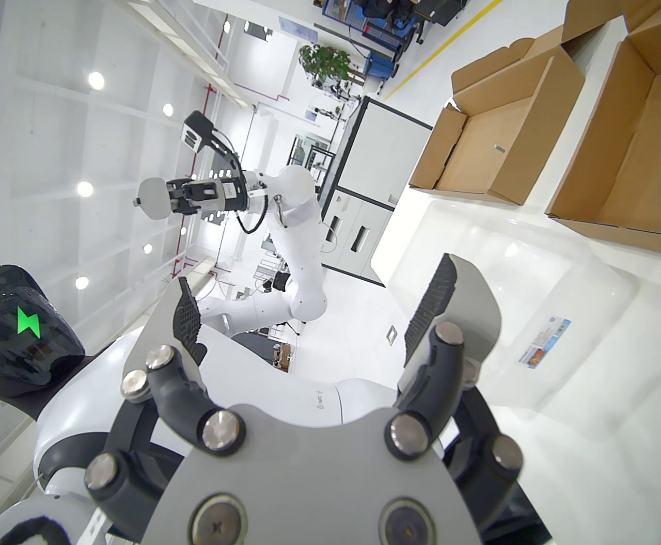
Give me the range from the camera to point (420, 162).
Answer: It's about 64.5 centimeters away.
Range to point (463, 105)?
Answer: Around 57.5 centimeters.
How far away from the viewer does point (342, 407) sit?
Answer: It's 42.3 centimeters away.
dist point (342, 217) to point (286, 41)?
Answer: ~570.1 centimeters
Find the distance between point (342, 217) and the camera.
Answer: The camera is 107.6 centimeters from point (342, 217).
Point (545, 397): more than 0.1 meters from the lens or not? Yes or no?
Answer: yes
